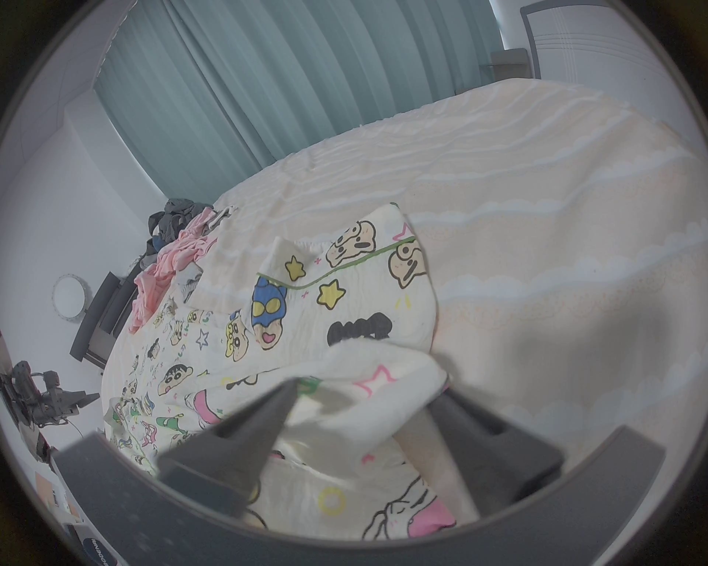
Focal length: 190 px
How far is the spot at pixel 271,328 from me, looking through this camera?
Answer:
Looks like 14.2 centimetres.
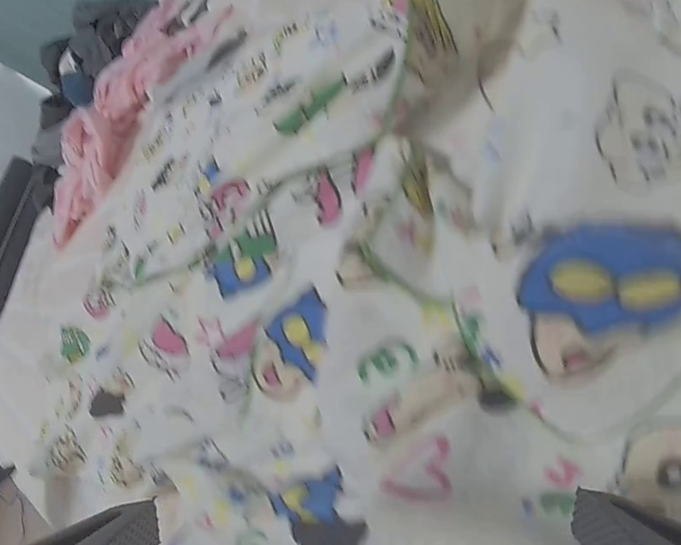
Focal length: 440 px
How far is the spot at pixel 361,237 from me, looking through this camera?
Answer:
Looks like 17.6 centimetres.
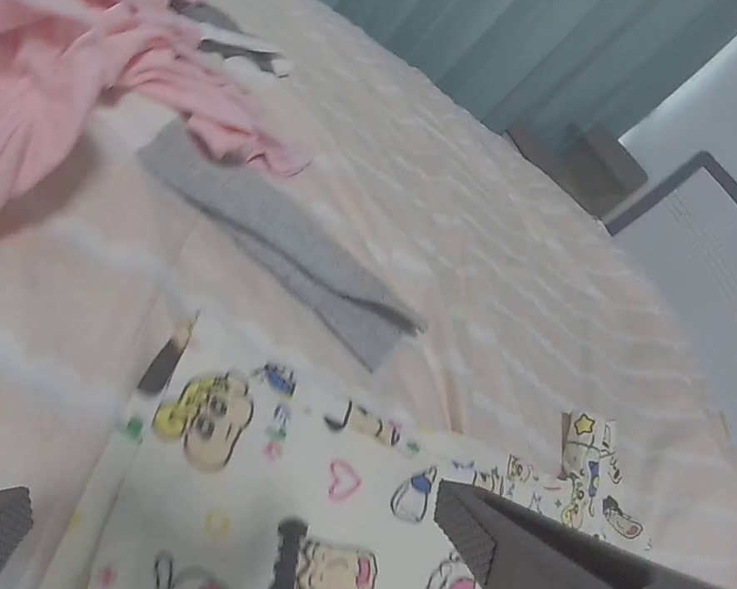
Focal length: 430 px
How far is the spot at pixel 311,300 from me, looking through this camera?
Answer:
Looks like 28.1 centimetres.
